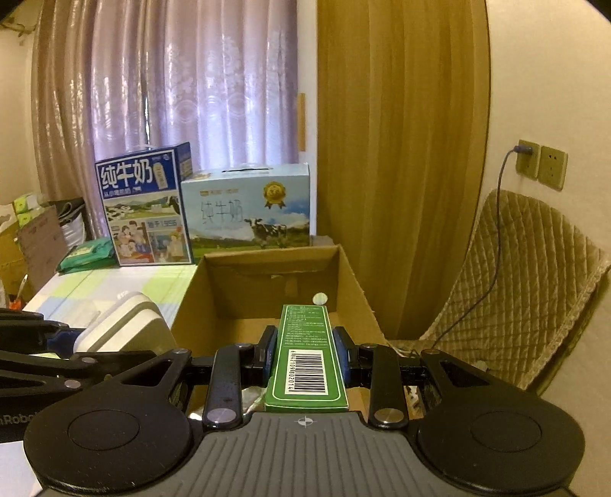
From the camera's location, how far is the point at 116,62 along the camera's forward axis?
40.42 inches

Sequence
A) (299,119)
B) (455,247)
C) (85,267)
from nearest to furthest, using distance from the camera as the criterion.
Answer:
(85,267) → (455,247) → (299,119)

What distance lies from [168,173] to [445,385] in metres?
0.614

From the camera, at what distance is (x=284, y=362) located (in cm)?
10.4

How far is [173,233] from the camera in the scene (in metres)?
0.603

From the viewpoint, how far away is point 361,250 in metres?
0.805

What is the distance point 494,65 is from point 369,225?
2.071ft

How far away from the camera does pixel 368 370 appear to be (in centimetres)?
9.4

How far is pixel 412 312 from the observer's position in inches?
37.14

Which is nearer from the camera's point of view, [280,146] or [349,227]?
[349,227]

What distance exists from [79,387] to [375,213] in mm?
752

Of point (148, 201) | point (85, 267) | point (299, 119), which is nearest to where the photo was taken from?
point (148, 201)

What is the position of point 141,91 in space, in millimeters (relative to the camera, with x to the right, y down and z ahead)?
(-889, -935, 1151)

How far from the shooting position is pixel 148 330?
14.0cm

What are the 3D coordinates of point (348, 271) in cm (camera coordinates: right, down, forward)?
(5.8, 0.9, 38.2)

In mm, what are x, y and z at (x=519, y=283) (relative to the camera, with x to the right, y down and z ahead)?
(488, 42, 516)

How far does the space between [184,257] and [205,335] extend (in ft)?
1.022

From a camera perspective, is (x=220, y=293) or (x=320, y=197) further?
(x=320, y=197)

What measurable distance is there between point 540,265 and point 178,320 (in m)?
0.662

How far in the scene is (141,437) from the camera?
0.141ft

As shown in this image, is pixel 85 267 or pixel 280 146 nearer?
pixel 85 267

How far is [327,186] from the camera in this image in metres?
0.708

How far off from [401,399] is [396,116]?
0.722 meters
